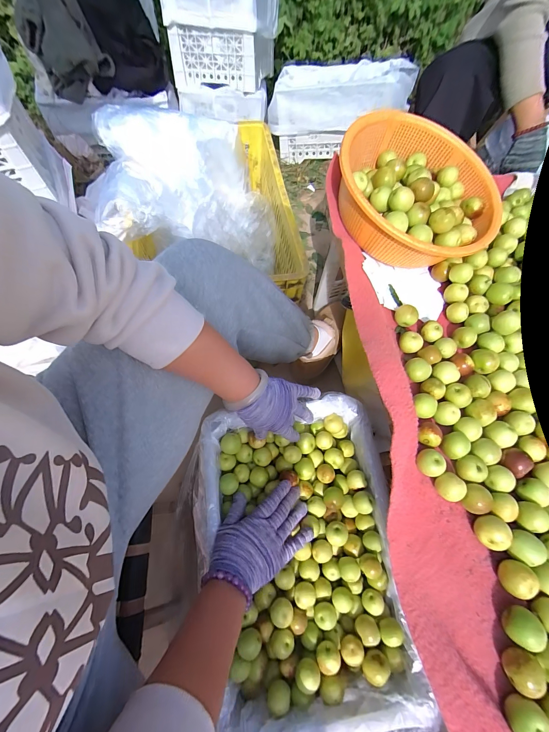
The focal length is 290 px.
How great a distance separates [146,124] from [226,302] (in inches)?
25.49

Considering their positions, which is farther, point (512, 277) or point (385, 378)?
point (512, 277)

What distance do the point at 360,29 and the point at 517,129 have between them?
4.049 ft

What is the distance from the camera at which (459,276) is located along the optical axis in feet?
1.503

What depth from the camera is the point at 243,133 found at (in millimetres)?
792

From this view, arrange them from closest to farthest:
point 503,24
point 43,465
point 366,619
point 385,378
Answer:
1. point 43,465
2. point 385,378
3. point 366,619
4. point 503,24

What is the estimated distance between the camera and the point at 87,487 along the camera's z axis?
21.0 centimetres

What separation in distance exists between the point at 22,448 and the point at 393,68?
1.537 meters

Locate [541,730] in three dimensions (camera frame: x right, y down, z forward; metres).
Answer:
(0.230, 0.314, 0.254)

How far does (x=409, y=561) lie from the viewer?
328mm

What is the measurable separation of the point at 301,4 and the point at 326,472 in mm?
1990

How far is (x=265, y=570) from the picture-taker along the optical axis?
40.1cm

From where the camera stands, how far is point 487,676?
289 millimetres

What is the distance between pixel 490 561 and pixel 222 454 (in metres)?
0.381

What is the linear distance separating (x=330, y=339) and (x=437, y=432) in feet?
1.300

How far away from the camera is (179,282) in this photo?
36.9 centimetres

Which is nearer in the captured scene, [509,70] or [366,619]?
[366,619]

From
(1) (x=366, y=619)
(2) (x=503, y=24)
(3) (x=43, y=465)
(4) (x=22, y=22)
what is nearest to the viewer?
(3) (x=43, y=465)

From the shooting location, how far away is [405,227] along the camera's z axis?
1.341ft

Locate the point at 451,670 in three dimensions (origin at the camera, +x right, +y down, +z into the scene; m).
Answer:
(0.169, 0.291, 0.282)

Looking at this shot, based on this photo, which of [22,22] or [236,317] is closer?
[236,317]

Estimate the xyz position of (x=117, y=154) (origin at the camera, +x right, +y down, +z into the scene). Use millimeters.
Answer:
(-365, -492, 686)

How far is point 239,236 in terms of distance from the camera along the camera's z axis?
2.530 ft
